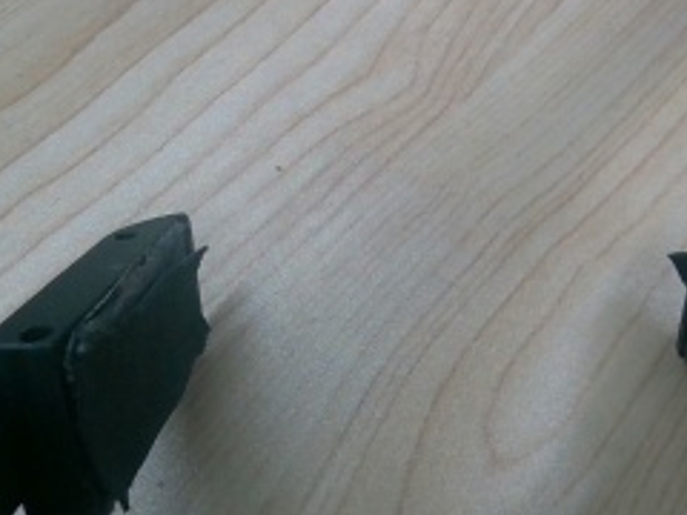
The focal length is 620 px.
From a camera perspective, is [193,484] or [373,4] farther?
[373,4]

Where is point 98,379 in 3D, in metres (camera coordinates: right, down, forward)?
(-0.025, 0.013, 0.067)

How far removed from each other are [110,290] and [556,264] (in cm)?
7.1

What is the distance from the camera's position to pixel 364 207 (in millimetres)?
112

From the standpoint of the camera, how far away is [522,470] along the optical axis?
0.091 m

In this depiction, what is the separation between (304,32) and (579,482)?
0.328ft

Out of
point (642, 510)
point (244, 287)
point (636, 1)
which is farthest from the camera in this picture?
point (636, 1)

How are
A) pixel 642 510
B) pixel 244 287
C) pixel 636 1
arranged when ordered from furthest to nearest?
pixel 636 1, pixel 244 287, pixel 642 510

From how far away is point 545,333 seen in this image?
0.099 m

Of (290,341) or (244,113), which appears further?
(244,113)

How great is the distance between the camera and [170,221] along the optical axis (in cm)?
8.9

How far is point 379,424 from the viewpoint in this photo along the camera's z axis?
0.095 meters

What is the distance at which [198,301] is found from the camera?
0.323 ft

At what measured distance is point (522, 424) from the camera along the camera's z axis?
0.094m

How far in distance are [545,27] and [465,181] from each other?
4.3 cm

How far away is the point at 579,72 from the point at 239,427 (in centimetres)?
9.3

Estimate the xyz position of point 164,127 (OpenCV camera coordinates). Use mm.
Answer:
(-34, -25, 122)

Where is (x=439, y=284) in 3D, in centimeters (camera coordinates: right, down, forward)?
(1.6, 0.5, 10.4)

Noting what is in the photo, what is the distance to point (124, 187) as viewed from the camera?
0.117 meters

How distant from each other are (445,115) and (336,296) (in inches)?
1.66

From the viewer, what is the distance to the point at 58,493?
6.6cm

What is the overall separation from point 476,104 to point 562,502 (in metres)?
0.073

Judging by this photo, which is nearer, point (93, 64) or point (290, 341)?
point (290, 341)
